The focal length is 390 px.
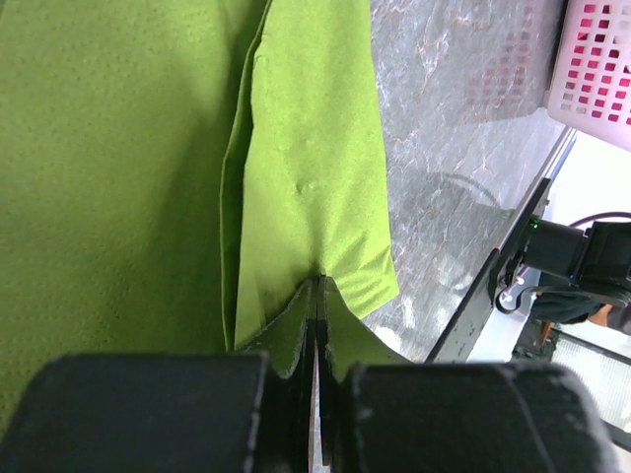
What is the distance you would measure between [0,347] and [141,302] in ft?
0.094

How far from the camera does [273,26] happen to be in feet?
0.322

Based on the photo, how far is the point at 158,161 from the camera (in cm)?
8.9

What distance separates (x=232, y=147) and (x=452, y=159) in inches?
6.79

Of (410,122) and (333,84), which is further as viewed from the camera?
(410,122)

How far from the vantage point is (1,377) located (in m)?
0.077

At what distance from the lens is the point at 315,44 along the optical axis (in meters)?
0.111

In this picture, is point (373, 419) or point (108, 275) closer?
point (373, 419)

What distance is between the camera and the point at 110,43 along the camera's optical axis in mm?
74

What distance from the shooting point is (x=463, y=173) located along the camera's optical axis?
26.1 centimetres

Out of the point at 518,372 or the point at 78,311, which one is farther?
the point at 78,311

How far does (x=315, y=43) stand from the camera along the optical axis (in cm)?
11.1

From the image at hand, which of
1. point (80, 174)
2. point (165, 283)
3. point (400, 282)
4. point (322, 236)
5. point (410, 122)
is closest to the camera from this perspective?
point (80, 174)

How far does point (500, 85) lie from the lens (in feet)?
0.870

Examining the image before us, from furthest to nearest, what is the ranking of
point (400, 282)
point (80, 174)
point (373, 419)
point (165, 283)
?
1. point (400, 282)
2. point (165, 283)
3. point (80, 174)
4. point (373, 419)

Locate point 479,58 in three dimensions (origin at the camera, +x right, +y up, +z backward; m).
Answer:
(0.092, 0.104, -0.221)

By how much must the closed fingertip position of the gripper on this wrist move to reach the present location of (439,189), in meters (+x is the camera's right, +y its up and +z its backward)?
(0.073, 0.048, -0.084)

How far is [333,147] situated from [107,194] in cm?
7.1

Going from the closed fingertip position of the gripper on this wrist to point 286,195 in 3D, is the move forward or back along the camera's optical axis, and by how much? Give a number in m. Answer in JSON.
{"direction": "back", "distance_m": 0.029}

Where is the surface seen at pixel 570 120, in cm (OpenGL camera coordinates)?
(24.0, 11.3, -36.8)

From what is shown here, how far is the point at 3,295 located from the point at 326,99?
95mm

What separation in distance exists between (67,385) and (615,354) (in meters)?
4.770

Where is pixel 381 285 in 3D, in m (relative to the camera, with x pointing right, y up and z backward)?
(0.028, -0.022, -0.179)

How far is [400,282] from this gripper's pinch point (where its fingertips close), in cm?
9.5

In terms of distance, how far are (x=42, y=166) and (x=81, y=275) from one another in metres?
0.025

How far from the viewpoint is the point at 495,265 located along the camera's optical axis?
431mm

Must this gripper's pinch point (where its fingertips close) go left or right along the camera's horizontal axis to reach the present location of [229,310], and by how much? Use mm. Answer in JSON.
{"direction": "left", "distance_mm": 26}
